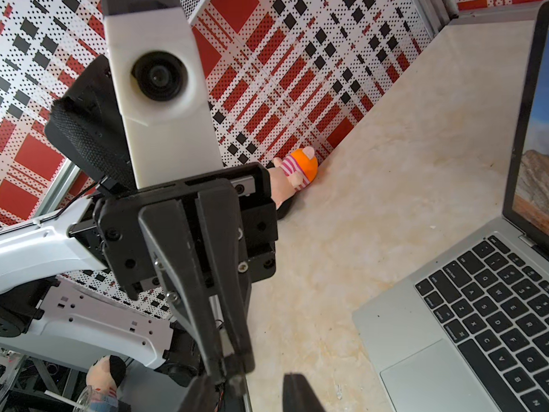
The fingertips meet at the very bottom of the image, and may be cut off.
fingertip-to-laptop at [507, 344] lateral offset: 251 millimeters right
TCP to the laptop at [507, 344] along tool axis: 141 millimeters
